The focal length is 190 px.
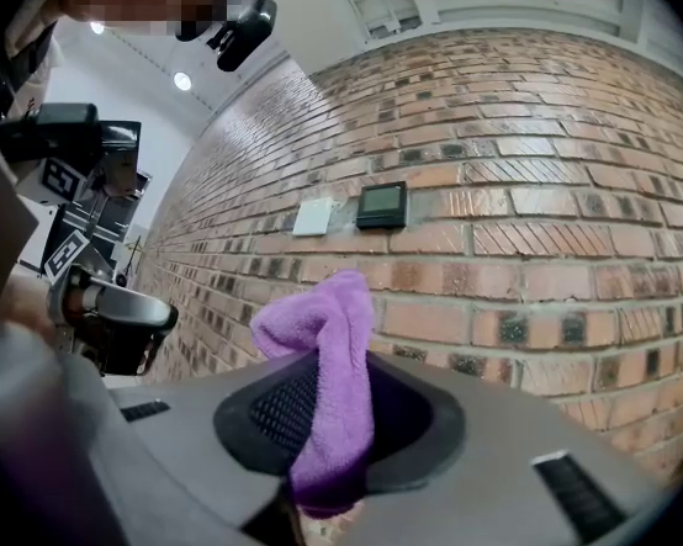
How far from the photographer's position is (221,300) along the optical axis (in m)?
0.52

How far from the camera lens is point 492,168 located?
23.4cm

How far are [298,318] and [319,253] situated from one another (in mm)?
260

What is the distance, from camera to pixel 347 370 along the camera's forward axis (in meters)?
0.10

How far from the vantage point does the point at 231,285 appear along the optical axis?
1.655 feet

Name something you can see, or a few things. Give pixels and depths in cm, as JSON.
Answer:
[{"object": "cloth", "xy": [334, 370], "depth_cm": 9.9}, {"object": "control panel", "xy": [384, 205], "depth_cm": 30.3}]

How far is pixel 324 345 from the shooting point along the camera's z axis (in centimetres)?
9.9

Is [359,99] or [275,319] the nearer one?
[275,319]

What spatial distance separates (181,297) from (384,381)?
993mm

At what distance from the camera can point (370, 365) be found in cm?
10.0

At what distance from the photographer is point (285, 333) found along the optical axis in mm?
113

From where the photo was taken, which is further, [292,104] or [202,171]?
[202,171]

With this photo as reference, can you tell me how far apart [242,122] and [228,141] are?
0.658ft

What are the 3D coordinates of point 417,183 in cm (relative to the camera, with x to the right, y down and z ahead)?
(13.7, -16.0, 29.7)

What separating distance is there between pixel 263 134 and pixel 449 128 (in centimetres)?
85.5

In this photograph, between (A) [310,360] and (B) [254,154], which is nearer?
(A) [310,360]

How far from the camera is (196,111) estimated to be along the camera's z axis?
2729mm

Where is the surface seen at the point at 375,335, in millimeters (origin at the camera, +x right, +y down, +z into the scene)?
(50, 93, 268)
